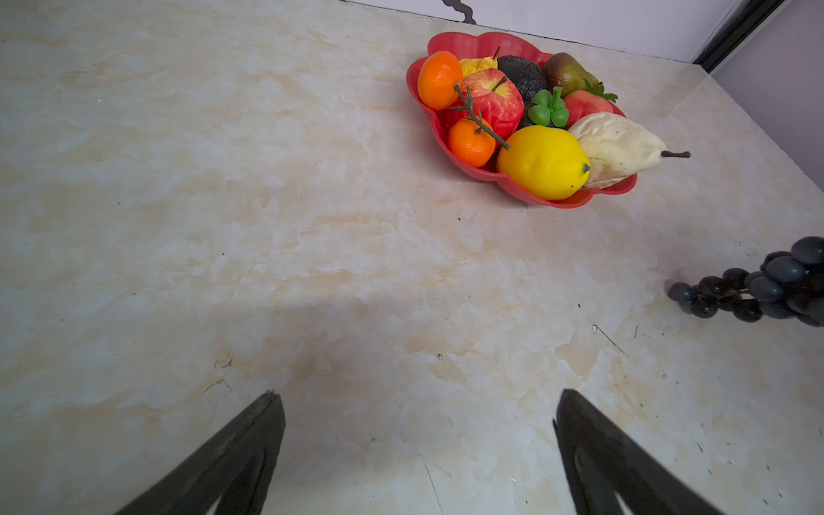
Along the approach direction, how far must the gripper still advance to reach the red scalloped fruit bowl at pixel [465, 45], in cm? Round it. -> About 34 cm along the axis.
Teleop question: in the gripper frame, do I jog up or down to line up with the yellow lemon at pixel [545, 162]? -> Shift up.
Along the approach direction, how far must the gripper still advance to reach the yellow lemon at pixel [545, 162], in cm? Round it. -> About 18 cm along the axis.
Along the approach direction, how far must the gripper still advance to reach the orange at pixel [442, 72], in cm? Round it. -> About 22 cm along the axis.
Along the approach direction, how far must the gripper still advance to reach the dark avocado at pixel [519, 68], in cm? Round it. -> About 31 cm along the axis.
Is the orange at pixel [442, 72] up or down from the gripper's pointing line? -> Go up.
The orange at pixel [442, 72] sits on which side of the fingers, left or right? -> Right!
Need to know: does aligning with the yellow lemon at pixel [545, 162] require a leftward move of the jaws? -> nope
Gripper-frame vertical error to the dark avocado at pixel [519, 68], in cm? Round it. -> The gripper should go 11 cm up.
